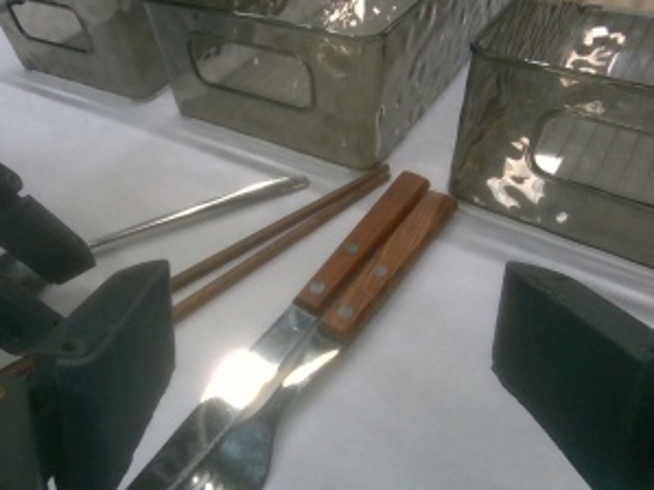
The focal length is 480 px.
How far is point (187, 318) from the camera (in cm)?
21.0
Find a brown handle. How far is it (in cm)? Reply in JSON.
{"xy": [346, 316], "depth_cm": 18.8}
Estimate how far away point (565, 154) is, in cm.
24.4
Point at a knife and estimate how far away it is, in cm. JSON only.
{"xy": [195, 436], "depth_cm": 17.2}
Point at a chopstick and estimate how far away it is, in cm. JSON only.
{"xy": [305, 219], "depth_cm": 24.3}
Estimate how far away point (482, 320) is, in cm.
19.4
